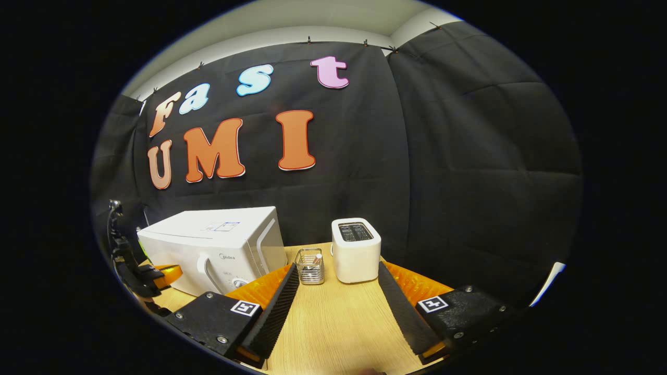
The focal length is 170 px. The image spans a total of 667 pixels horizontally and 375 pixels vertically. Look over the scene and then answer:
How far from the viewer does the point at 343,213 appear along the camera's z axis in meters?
0.714

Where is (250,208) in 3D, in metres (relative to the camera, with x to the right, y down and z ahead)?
(-0.265, 0.061, 0.474)

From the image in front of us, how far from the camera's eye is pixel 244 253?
232 millimetres

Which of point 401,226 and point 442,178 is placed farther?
point 401,226

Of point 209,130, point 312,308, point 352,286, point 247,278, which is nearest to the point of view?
point 247,278

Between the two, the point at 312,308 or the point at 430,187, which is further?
the point at 430,187

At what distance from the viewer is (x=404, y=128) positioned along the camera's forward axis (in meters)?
0.715

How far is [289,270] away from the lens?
0.131 meters

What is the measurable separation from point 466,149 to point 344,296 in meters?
0.687

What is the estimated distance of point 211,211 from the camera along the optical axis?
45.6 cm

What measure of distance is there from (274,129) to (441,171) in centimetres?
72.2

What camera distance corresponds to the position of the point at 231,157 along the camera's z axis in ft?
1.945

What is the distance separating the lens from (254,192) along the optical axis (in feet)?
2.078

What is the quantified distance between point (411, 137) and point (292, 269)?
0.796m

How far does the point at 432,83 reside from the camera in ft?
1.706

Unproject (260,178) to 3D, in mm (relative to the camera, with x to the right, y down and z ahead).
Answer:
(-304, -61, 631)

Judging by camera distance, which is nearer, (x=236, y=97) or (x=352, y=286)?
(x=352, y=286)

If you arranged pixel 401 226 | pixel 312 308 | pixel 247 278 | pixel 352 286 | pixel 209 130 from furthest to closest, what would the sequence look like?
pixel 401 226 > pixel 209 130 > pixel 352 286 > pixel 312 308 > pixel 247 278

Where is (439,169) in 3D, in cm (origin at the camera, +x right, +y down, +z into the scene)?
(43.8, -10.5, 59.9)

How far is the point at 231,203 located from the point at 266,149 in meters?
0.306

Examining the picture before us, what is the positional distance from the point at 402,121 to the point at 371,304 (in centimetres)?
84.0

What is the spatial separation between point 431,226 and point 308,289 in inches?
23.10

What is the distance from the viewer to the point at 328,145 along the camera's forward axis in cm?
66.5
